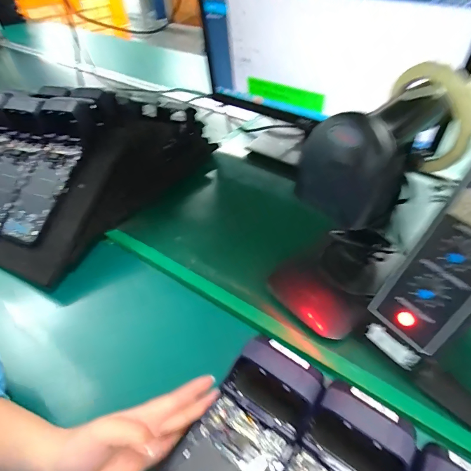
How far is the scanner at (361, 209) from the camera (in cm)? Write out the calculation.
Edges: (403, 98), (317, 334)
Actual span ≈ 26.1 cm
Apparent span = sqrt((403 - 317)^2 + (334 - 98)^2) = 251 px
Focal length ≈ 330 px
Distance = focal length * actual span / apparent span = 330 * 26.1 / 251 = 34.3 cm
